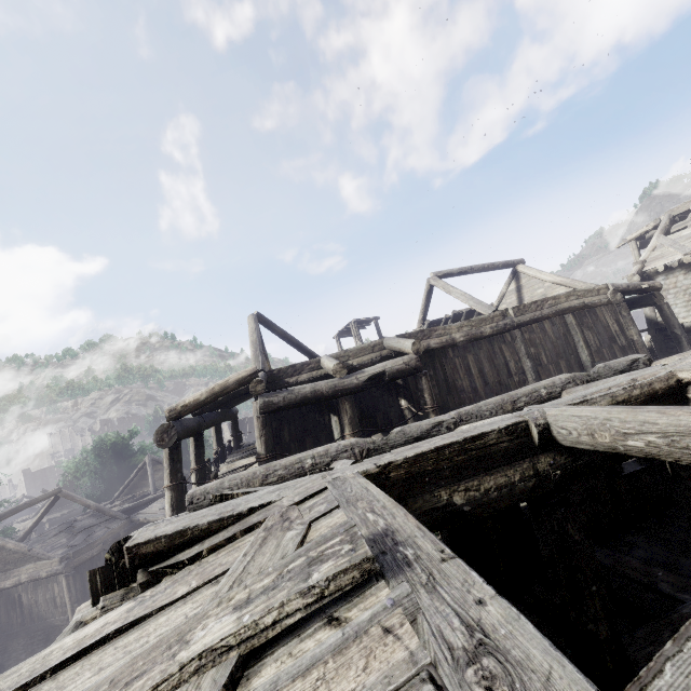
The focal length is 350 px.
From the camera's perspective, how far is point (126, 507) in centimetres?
2595

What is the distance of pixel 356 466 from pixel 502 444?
1.60 metres

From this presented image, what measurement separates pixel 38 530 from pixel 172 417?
1874 inches

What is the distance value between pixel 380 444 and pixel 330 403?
575 centimetres

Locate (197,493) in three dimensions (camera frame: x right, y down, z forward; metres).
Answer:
(-2.16, 2.16, 5.04)

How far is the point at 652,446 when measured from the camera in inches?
109

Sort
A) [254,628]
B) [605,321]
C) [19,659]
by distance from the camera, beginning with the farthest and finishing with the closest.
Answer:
[19,659] > [605,321] > [254,628]

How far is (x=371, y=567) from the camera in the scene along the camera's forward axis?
5.30 ft

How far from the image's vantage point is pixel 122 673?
1663 millimetres

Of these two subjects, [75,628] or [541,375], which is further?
[541,375]

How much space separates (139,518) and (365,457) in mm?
24805

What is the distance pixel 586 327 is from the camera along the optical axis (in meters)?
13.2

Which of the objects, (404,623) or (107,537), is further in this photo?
(107,537)

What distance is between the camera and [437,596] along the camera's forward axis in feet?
4.61

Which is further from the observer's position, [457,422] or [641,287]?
[641,287]

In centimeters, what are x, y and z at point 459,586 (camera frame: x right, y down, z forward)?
(47, 99, 142)

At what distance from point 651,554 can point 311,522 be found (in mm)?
6542

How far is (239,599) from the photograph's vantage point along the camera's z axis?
5.78 feet

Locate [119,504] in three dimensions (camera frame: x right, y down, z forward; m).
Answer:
(-19.67, 13.85, 30.05)

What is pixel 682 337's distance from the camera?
13.6m

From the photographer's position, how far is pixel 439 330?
12383 mm

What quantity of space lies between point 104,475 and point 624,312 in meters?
47.7

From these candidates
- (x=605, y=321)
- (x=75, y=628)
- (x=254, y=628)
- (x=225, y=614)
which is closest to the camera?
(x=254, y=628)
